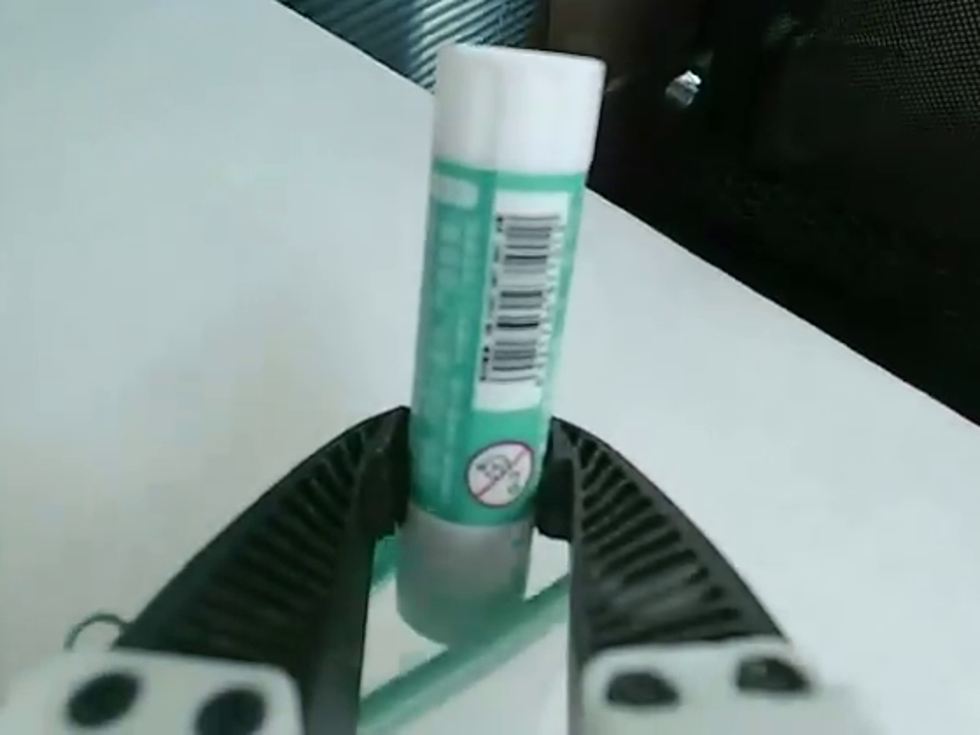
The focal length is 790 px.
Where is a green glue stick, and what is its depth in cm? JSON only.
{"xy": [510, 245], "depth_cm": 10.9}
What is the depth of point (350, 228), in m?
0.390
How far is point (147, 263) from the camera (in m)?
0.365
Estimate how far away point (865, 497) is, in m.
0.351
